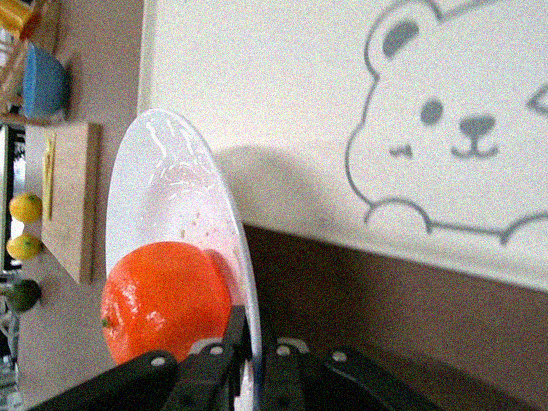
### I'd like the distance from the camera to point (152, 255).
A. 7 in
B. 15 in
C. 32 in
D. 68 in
A

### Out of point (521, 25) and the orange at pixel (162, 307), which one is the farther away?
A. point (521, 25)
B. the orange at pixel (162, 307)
B

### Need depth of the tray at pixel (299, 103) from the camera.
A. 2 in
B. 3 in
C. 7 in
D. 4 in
C

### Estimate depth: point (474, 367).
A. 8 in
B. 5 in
B

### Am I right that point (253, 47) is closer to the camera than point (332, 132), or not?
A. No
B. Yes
A

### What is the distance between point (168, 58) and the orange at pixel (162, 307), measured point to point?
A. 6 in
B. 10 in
B

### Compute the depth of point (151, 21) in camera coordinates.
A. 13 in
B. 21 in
A

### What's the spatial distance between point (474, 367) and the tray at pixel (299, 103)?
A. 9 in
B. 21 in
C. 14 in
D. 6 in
D

